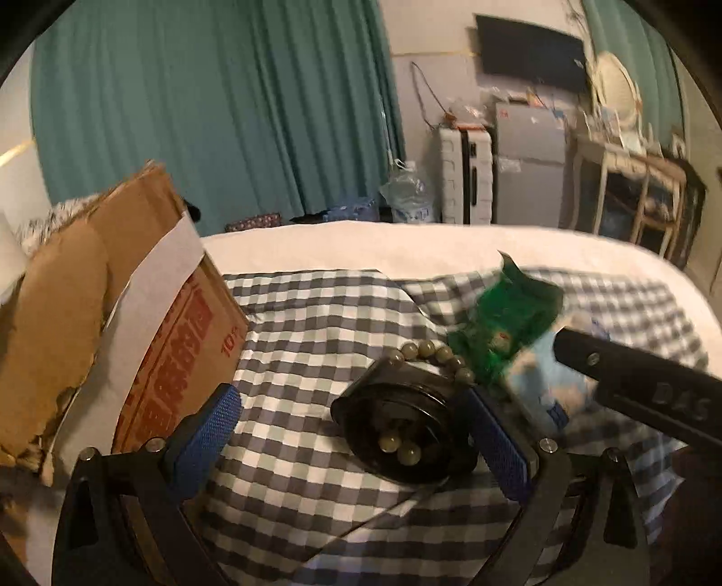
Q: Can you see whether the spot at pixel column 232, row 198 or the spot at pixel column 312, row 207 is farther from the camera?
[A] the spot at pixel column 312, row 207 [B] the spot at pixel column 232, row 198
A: A
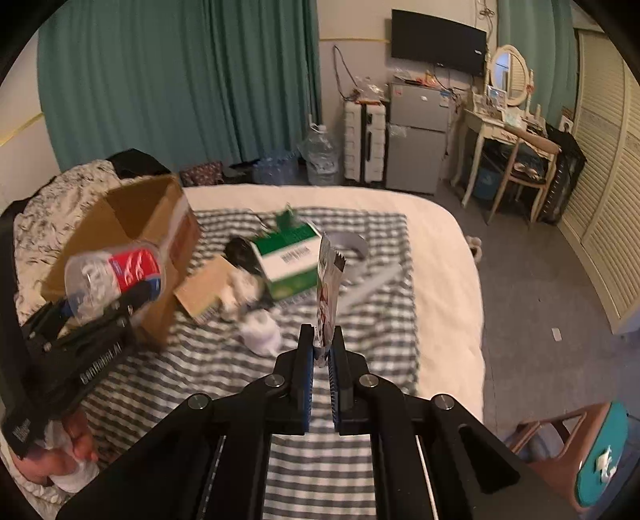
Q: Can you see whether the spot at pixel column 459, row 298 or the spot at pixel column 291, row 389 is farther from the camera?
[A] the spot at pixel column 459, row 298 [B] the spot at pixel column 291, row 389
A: A
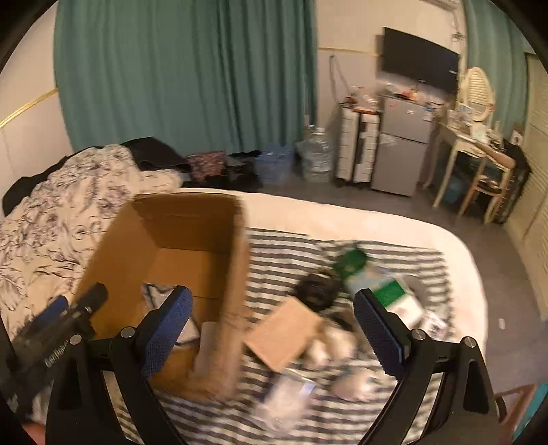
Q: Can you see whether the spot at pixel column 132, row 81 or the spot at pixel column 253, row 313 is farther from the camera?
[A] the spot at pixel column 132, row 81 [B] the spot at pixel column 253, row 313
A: A
